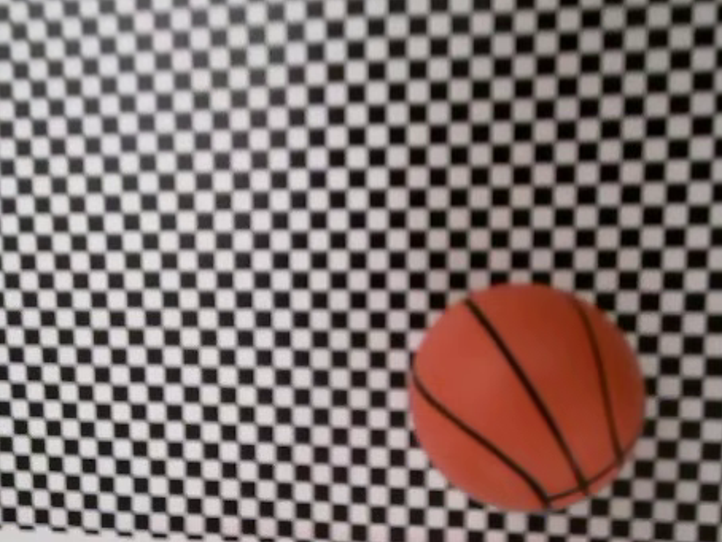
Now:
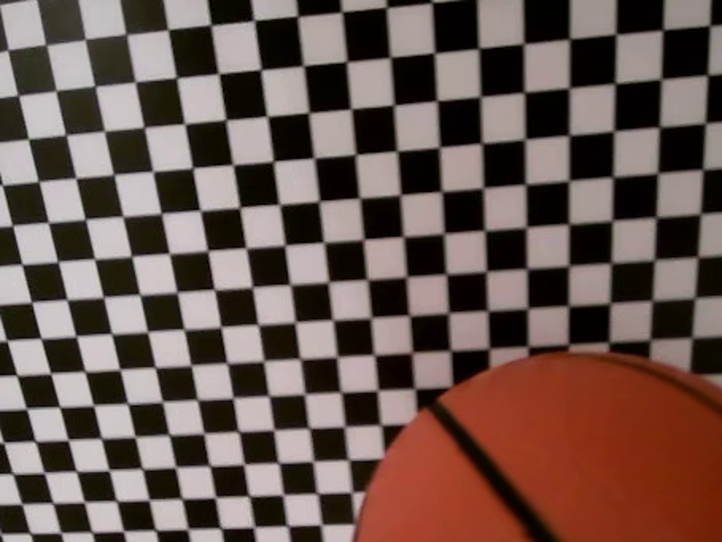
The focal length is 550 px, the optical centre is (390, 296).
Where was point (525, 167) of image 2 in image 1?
[512, 199]
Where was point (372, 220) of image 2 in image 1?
[437, 220]
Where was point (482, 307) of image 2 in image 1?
[489, 268]
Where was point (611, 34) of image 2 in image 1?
[553, 141]
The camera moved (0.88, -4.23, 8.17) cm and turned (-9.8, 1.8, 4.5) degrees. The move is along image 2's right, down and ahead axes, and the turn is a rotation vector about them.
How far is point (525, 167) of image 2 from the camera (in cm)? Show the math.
Same point in image 1: (512, 199)
Lens distortion: small
Without the rotation = (512, 199) rotated by (9.8, -1.8, -4.5) degrees = (487, 90)
Disparity in y = 90 - 167 = -77 px
Pixels from centre = 90 - 296 = -206 px
Depth = (focal length * move down - pixels from centre * move ahead) / disparity = (550 * (-4.23) - (-206) * 8.17) / (-77) = (-2326.5 - (-1683.02)) / (-77) = -643.48 / (-77) = 8.4 cm
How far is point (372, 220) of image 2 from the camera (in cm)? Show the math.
Same point in image 1: (437, 220)
Lens distortion: small
Without the rotation = (437, 220) rotated by (9.8, -1.8, -4.5) degrees = (411, 118)
Disparity in y = 118 - 220 = -102 px
Pixels from centre = 118 - 296 = -178 px
Depth = (focal length * move down - pixels from centre * move ahead) / disparity = (550 * (-4.23) - (-178) * 8.17) / (-102) = (-2326.5 - (-1454.26)) / (-102) = -872.24 / (-102) = 8.6 cm
